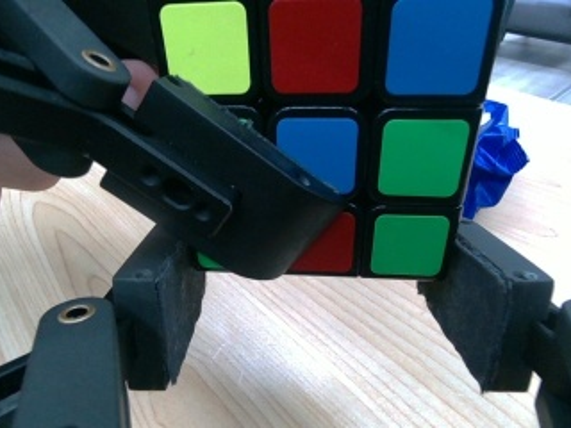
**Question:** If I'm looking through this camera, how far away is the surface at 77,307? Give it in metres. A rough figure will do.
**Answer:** The surface at 77,307 sits about 0.06 metres away.

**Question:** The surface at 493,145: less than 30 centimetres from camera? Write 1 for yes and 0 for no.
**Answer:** 1

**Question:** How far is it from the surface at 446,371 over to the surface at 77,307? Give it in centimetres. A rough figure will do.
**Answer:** ~15 centimetres

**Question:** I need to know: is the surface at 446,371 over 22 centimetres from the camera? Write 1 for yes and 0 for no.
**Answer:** 0

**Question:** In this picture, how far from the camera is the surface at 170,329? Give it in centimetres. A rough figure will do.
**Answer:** Its depth is about 7 centimetres.

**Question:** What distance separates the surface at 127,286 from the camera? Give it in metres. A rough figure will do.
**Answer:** I'd estimate 0.06 metres.

